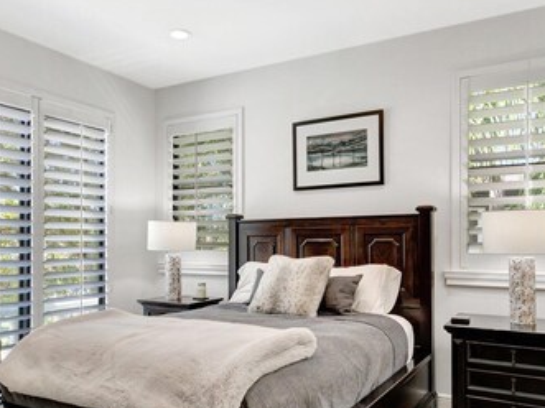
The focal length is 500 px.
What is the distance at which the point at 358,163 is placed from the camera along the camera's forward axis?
3.92 metres

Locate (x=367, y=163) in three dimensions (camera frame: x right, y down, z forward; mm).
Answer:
(744, -308, 3873)

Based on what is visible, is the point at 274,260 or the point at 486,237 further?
the point at 274,260

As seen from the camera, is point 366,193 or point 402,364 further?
point 366,193

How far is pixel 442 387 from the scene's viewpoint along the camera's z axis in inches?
138

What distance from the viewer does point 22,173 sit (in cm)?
370

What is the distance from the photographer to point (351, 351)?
7.76 ft

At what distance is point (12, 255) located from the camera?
3603 millimetres

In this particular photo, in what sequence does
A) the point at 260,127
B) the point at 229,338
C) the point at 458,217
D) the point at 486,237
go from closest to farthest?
the point at 229,338, the point at 486,237, the point at 458,217, the point at 260,127

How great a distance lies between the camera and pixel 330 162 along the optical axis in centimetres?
404

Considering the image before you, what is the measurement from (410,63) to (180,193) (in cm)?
243

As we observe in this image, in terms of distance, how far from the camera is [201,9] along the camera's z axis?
11.0 feet

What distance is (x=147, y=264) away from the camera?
4.81 metres

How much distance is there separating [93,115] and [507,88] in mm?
3294

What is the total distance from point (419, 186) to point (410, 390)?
147cm

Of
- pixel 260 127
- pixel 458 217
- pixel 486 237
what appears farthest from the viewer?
pixel 260 127

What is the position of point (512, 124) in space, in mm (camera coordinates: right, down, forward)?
(1614, -530, 3352)

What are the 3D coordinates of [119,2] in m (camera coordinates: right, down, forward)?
(-0.98, -1.29, 3.25)

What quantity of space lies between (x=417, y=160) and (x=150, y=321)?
2.27m

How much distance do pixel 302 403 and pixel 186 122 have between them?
3.49m

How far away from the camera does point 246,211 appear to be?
446 centimetres

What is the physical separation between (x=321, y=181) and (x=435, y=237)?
1016mm

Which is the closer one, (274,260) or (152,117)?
(274,260)
